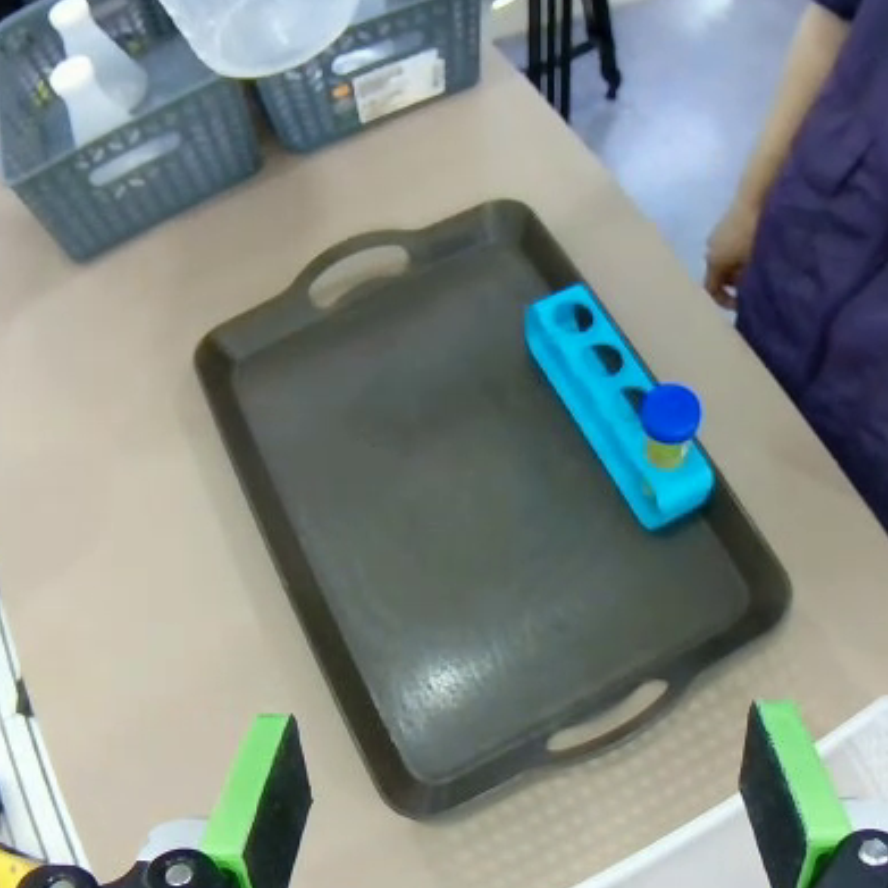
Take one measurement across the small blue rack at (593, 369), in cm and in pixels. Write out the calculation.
Actual size ≈ 17.4 cm
Edges: (548, 296), (688, 512)
Size in the image = √((688 − 548)² + (512 − 296)²) = 257 px
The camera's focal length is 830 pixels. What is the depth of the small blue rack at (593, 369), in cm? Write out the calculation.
Depth = focal length × actual size ÷ size in the image = 830 × 17.4 ÷ 257 = 56.2 cm
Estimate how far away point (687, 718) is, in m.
0.503
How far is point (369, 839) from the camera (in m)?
0.482
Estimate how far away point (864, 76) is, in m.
0.468
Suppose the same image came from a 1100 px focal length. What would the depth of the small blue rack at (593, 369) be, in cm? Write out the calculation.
Depth = focal length × actual size ÷ size in the image = 1100 × 17.4 ÷ 257 = 74.5 cm
